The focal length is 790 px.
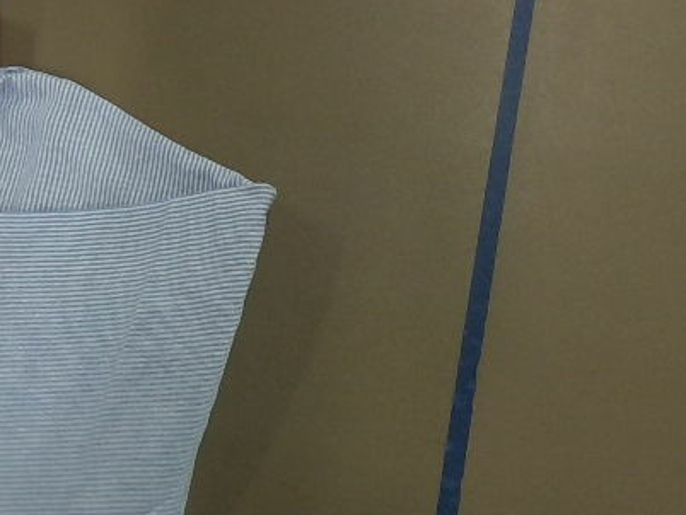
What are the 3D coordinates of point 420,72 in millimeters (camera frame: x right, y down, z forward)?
(41, -98, 414)

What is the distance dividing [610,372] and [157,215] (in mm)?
233

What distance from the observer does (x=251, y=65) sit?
0.416 metres

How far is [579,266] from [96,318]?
0.790 ft

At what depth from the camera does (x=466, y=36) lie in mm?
418

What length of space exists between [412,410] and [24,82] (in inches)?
10.29

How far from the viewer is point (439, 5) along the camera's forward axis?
0.421 m

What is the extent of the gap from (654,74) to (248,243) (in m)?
0.229

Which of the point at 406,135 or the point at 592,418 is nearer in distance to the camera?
the point at 592,418

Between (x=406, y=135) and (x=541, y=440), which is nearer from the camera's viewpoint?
(x=541, y=440)

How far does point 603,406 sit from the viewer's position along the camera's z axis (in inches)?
15.01

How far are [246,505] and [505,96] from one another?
242 millimetres

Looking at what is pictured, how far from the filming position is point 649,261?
394 mm

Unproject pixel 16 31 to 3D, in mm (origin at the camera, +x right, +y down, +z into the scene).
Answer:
(-179, -124, 422)

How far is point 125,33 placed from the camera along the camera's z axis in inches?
16.55

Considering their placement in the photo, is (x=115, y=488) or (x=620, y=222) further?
(x=620, y=222)

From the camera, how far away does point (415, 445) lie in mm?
378

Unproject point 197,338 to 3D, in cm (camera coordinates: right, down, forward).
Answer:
(-6.9, 3.8, 37.4)

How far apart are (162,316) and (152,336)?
0.011 m

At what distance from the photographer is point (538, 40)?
41.7cm

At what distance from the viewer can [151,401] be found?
1.238ft
